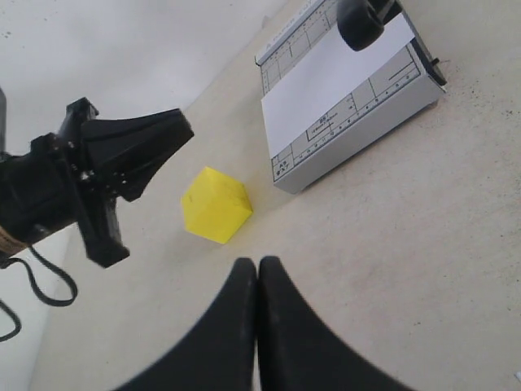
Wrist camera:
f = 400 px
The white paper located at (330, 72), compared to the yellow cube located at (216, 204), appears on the right side in the image.
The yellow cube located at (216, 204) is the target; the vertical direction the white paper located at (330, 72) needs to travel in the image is down.
